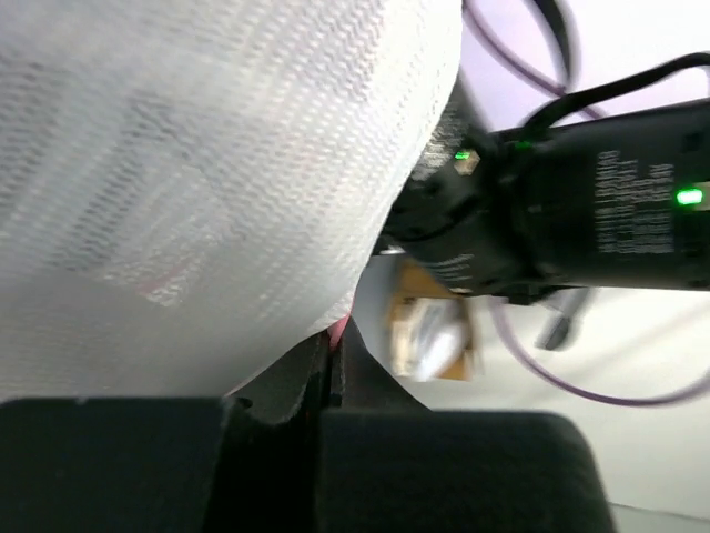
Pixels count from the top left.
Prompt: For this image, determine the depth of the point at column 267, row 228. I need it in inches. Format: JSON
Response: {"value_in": 4.1}

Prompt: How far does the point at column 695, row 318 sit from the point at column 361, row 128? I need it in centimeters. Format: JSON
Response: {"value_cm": 83.2}

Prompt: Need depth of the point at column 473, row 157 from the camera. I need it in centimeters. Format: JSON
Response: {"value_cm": 13.8}

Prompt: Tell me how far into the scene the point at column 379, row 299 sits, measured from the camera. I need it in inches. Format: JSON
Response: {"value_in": 33.0}

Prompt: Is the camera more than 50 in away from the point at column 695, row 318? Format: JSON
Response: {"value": false}

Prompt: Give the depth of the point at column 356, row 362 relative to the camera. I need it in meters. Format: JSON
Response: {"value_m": 0.098}

